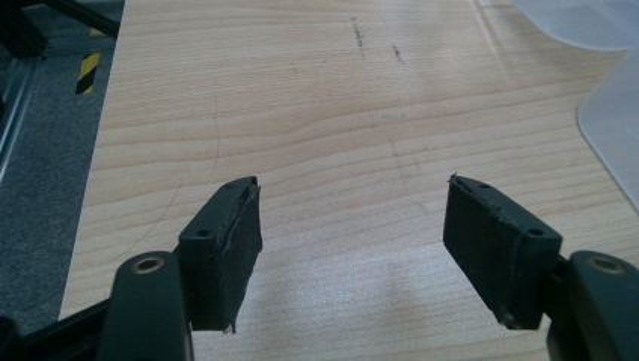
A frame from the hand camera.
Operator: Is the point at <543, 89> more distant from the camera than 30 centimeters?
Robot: no
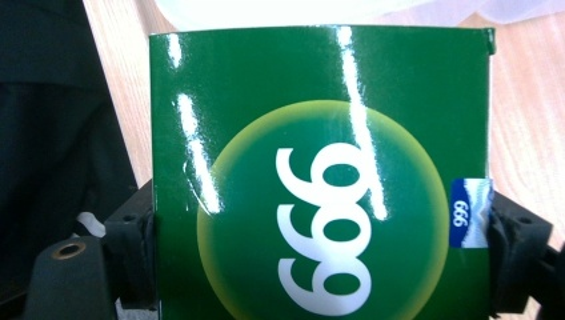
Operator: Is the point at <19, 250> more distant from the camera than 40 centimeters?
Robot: no
